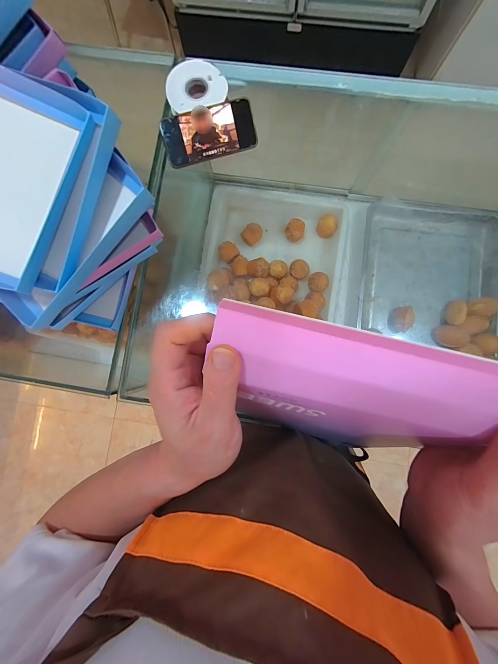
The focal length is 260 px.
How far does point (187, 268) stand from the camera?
78.3 centimetres

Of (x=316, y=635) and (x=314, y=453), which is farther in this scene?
(x=314, y=453)

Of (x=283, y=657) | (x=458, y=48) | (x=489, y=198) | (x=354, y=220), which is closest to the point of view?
(x=283, y=657)

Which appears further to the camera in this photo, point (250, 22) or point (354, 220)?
point (250, 22)

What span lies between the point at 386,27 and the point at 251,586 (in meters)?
1.987

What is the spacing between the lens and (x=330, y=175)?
1384mm

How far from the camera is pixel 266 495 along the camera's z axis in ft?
0.800

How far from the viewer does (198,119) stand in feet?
1.494

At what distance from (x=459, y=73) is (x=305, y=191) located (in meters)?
1.309

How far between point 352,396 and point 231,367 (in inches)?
3.28

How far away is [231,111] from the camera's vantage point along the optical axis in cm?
45.5

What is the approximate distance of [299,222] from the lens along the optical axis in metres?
0.767

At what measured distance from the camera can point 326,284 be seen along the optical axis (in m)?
0.751

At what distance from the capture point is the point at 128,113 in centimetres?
140.5

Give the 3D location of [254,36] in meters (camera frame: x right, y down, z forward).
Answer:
(0.030, -1.484, 1.325)

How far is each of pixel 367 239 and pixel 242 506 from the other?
766 mm

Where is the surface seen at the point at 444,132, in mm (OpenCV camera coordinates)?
(739, -755, 1001)

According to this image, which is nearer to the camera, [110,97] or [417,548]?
[417,548]

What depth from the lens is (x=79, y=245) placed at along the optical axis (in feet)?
1.086

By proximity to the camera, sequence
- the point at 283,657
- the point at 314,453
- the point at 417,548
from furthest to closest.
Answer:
the point at 314,453 > the point at 417,548 > the point at 283,657

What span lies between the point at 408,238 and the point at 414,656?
887mm

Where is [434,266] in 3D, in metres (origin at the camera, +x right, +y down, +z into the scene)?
(0.556, -0.198, 0.794)

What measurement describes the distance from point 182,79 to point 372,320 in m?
0.709
